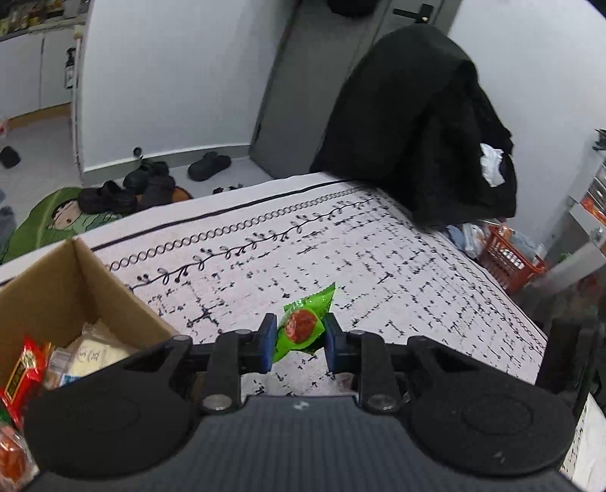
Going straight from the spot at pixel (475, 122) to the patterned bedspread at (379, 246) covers 309mm.
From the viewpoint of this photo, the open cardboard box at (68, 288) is 148mm away.
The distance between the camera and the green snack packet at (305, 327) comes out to 126mm.
